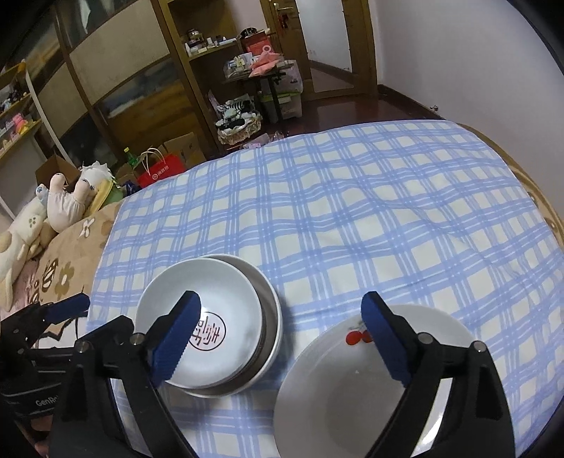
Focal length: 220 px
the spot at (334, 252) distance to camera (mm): 236
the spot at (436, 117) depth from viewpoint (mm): 1113
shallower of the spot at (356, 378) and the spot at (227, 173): spot at (356, 378)
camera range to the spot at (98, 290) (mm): 286
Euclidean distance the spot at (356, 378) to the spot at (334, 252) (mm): 136
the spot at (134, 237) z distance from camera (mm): 348
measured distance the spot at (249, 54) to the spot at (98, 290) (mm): 1290
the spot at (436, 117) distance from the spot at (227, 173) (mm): 1602
